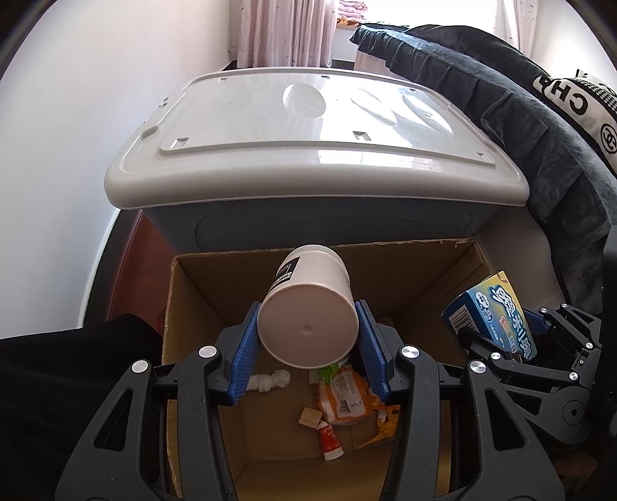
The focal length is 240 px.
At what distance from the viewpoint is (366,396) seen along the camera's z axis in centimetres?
37.4

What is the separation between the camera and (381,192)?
22.4 centimetres

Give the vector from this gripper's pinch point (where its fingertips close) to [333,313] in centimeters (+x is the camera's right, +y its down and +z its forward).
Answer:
(1.0, -0.8, -3.4)

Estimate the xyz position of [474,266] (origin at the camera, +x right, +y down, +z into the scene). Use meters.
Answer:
(0.210, 0.020, 0.251)

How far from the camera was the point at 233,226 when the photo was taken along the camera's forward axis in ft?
0.934

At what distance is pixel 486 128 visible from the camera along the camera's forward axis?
0.341 metres

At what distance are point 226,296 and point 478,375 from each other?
28.5 centimetres

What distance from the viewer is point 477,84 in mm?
339

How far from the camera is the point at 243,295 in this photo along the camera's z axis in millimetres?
291

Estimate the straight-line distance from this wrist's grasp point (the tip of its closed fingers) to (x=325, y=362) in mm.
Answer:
35

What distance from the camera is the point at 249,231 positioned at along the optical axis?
11.71 inches

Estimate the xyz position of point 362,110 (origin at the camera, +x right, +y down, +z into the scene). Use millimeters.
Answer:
(82, -219, 322)

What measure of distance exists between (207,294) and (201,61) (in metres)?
1.395

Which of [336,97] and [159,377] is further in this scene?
[336,97]

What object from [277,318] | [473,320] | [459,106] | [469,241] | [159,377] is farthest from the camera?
[459,106]

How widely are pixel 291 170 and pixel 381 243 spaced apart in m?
0.114

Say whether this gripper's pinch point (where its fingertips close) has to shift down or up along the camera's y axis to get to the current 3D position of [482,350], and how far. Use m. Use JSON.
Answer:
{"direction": "down", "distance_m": 0.034}

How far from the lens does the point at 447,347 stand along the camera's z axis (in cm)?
31.0

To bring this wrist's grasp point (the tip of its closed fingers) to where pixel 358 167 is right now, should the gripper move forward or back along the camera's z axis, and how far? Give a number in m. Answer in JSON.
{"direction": "forward", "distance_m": 0.090}

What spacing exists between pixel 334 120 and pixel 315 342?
28.8 cm

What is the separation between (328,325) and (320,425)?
14.56 inches

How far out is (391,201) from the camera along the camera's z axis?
0.879 ft

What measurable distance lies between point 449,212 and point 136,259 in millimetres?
724

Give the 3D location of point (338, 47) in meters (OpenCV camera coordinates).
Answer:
(0.245, -1.794, 1.516)

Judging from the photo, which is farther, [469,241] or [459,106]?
[459,106]

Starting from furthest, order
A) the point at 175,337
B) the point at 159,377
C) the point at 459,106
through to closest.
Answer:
1. the point at 459,106
2. the point at 175,337
3. the point at 159,377

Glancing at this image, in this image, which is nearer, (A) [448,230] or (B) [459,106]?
(A) [448,230]
